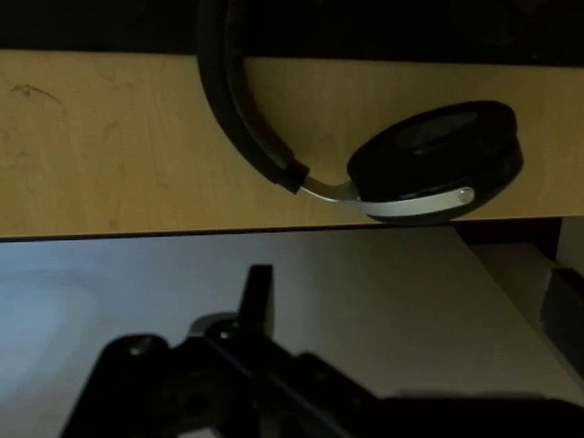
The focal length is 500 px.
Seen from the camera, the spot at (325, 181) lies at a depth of 15.2in.
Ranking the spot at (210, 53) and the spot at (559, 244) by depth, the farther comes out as the spot at (559, 244).
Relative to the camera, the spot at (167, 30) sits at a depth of 13.5in.
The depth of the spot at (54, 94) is 14.2in.
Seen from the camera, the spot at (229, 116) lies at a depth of 12.7in.
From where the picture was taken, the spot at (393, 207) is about 11.7in away.
